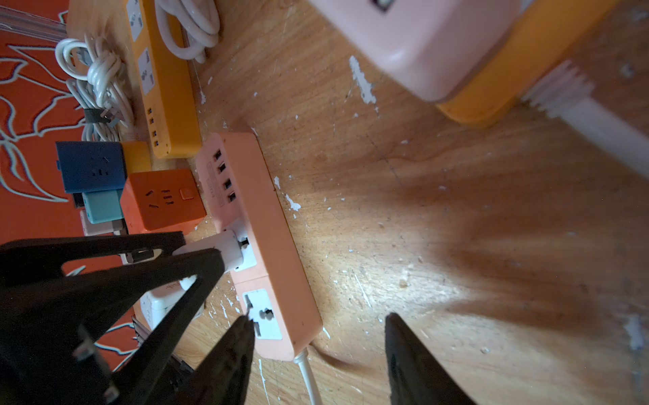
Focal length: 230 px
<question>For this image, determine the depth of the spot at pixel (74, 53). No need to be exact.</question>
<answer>The spot at pixel (74, 53) sits about 37 centimetres away.</answer>
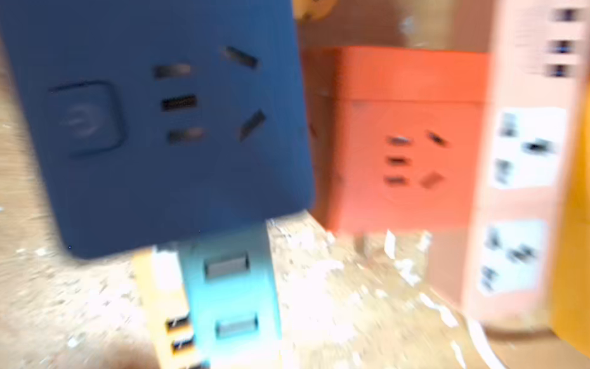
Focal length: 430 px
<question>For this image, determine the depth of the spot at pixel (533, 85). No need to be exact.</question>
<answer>The spot at pixel (533, 85) sits about 19 centimetres away.</answer>
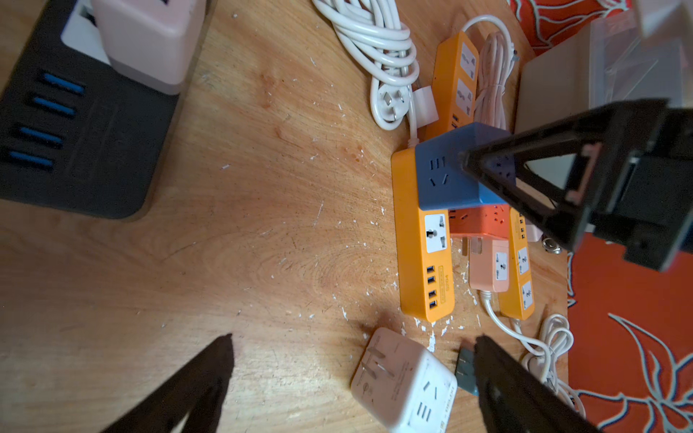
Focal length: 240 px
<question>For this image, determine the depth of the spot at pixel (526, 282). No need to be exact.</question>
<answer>The spot at pixel (526, 282) sits about 36 centimetres away.</answer>
